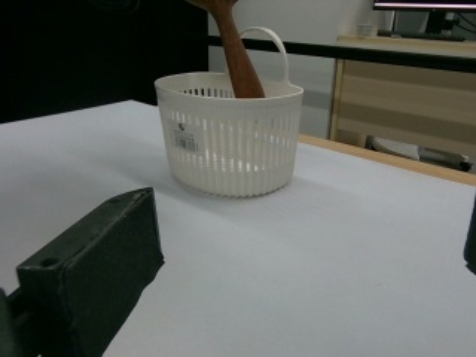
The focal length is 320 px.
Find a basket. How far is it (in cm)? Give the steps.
Pixel: (229, 136)
Edges: (163, 126), (301, 103)
Apparent size = sqrt((301 - 163)^2 + (126 - 103)^2) = 140 px
Real size: about 13.7 cm
Depth = focal length * real size / apparent size = 320 * 13.7 / 140 = 31.3 cm
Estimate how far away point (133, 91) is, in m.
1.157
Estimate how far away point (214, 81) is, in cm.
39.2
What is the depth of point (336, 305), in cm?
20.5
